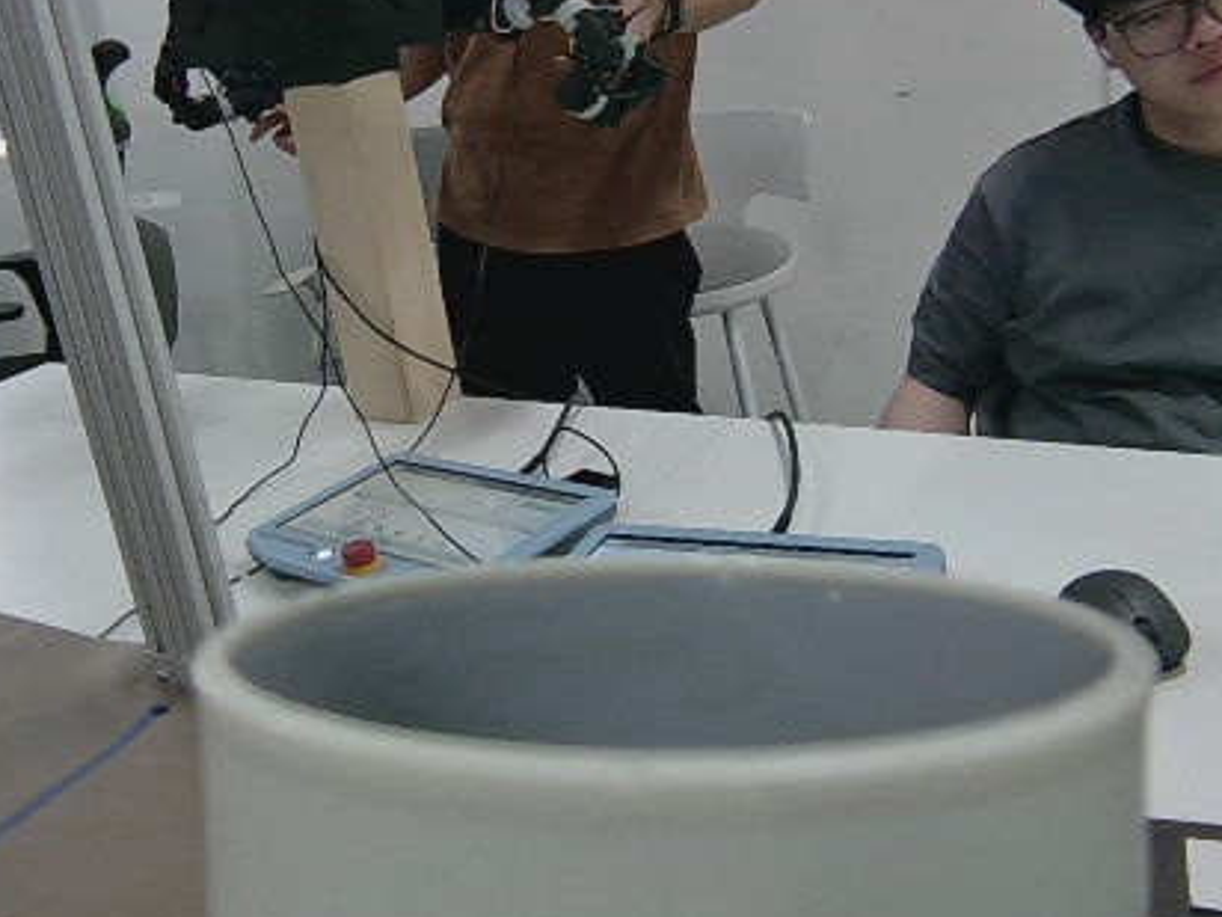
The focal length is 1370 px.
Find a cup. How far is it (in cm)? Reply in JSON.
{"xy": [698, 817], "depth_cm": 7.9}
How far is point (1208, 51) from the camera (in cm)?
122.9
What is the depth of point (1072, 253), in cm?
136.6
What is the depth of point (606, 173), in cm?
182.3
